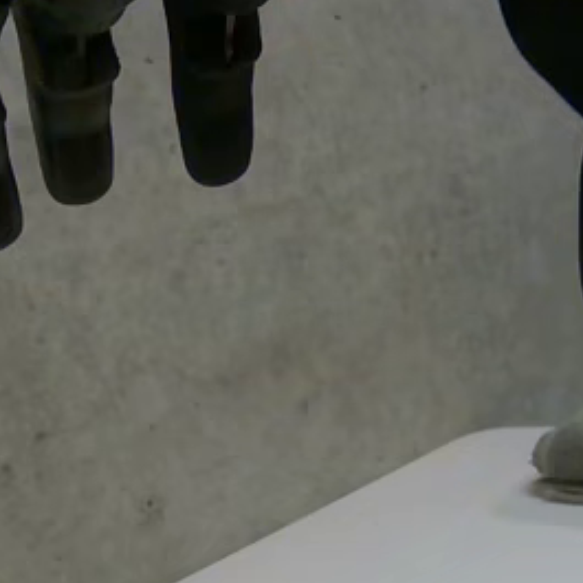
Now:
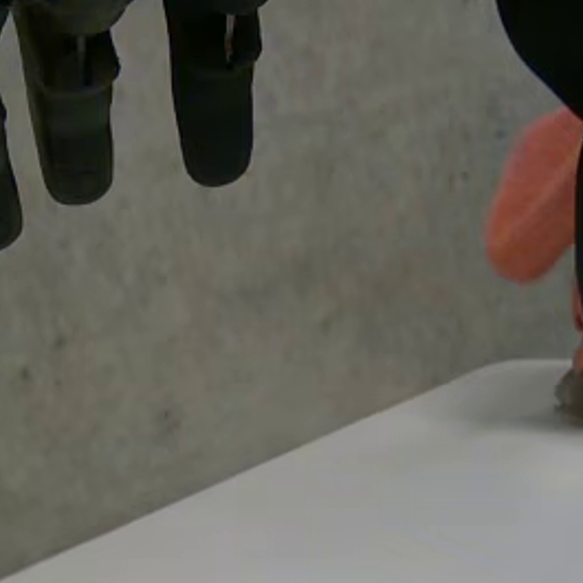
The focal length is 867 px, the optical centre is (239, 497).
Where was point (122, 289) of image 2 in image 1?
[101, 381]
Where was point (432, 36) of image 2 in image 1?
[393, 122]
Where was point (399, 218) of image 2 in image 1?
[371, 297]
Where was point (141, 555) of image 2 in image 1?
out of view
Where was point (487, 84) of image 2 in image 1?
[449, 165]
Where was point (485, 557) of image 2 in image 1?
out of view
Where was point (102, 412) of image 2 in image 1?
[85, 503]
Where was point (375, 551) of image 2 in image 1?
out of view
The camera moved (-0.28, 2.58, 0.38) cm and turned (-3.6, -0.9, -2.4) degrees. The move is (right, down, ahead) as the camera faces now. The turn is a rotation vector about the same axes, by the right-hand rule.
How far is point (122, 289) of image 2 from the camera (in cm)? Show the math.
Same point in image 1: (101, 381)
Lens distortion: small
Corrected for the turn = (101, 381) rotated by (3.6, 0.9, 2.4) degrees = (120, 320)
Shift in y = 320 - 289 = 31 px
Pixels from centre = 320 - 497 = -177 px
Depth = (focal length × move down - pixels from centre × move ahead) / shift = (867 × 2.58 - (-177) × 0.38) / 31 = (2236.86 - (-67.26)) / 31 = 2304.12 / 31 = 74.3 cm
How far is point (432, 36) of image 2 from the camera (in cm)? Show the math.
Same point in image 1: (393, 122)
Lens distortion: too large to triangulate
Depth by eye ≈ 88.4 cm
